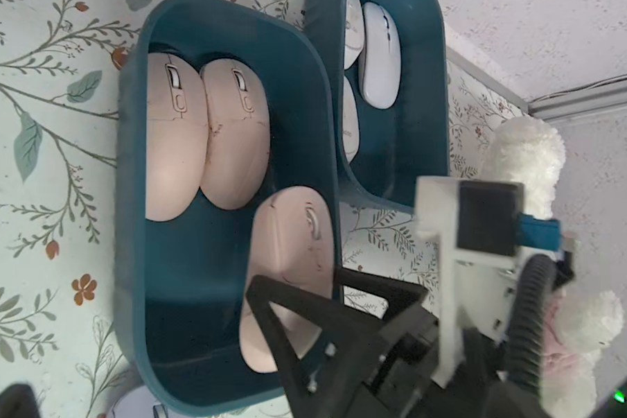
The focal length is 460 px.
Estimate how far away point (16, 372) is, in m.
0.265
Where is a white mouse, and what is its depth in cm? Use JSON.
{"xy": [380, 59], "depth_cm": 50.3}
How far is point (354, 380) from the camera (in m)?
0.212
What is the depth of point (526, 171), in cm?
47.3
